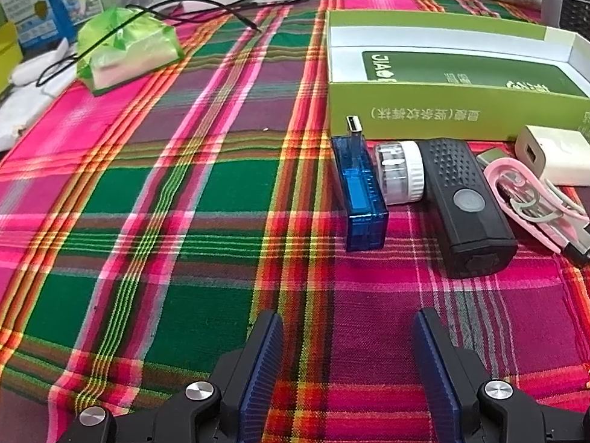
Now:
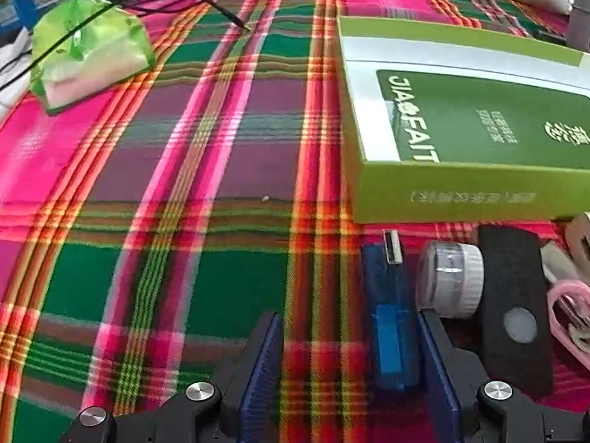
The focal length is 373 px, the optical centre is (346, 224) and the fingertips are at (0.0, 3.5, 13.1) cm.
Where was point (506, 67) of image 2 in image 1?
[479, 45]
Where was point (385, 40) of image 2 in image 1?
[370, 28]
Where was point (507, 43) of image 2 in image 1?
[478, 23]
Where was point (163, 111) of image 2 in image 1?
[190, 86]
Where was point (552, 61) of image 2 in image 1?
[520, 36]
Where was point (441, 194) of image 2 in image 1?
[396, 110]
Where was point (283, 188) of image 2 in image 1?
[279, 124]
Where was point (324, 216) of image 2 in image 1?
[309, 138]
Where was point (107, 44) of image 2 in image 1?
[145, 38]
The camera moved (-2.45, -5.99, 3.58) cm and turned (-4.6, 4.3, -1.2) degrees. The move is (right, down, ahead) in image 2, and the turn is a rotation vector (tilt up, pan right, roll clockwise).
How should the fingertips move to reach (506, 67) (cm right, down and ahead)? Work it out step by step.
In image 1: (479, 45)
Lens distortion: too large to triangulate
Depth by eye ≈ 24.6 cm
Right of the camera ≈ 12.2 cm
Down from the camera ≈ -11.9 cm
From the fingertips = (right, down, depth) - fingertips = (12.2, -11.9, 24.6) - (0.0, 3.5, 13.1) = (12.2, -15.4, 11.5) cm
Would the fingertips close on that exact spot? no
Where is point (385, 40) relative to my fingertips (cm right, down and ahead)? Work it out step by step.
In image 1: (370, 28)
Lens distortion: too large to triangulate
Depth by eye ≈ 22.9 cm
Right of the camera ≈ 2.7 cm
Down from the camera ≈ -12.4 cm
From the fingertips = (right, down, depth) - fingertips = (2.7, -12.4, 22.9) - (0.0, 3.5, 13.1) = (2.7, -15.9, 9.8) cm
Would the fingertips close on that exact spot? no
